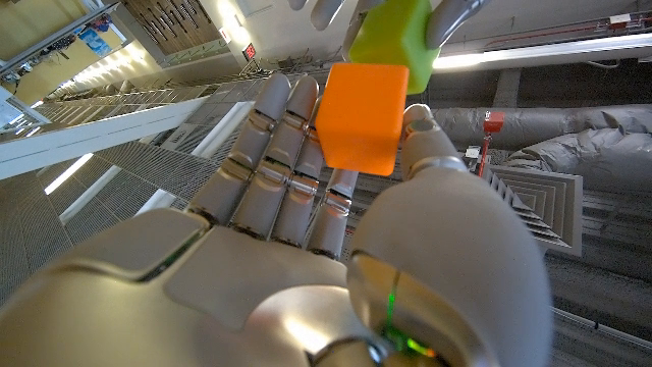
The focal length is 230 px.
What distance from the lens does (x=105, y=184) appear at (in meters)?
4.094

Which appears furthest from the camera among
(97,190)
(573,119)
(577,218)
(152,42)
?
(152,42)

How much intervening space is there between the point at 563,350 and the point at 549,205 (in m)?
1.197

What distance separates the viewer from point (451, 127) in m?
2.345

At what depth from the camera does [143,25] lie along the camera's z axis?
647.2cm

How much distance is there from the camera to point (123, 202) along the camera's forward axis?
3.421 meters

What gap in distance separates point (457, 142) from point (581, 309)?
153.5 centimetres

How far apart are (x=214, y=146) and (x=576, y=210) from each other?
12.209 ft

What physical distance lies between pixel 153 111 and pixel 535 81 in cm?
587.5

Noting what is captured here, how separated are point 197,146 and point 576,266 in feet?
14.811

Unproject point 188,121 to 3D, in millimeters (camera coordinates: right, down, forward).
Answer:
(-2580, -1193, 4365)

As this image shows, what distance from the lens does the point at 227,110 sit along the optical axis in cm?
397.3

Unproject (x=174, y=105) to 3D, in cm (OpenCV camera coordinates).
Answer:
(-286.1, -148.7, 437.4)

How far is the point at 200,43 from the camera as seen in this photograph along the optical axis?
5.998m

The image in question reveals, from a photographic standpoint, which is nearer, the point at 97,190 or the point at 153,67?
the point at 97,190

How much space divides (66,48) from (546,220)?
5.875 meters

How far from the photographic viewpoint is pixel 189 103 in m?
4.543

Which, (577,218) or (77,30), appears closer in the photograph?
(577,218)

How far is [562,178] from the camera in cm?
127.2

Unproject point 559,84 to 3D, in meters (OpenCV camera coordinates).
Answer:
(2.768, -1.127, 2.638)

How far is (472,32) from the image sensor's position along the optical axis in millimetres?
3036

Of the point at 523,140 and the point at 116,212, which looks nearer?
the point at 523,140

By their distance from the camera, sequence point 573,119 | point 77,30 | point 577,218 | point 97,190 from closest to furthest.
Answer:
point 577,218 < point 573,119 < point 77,30 < point 97,190
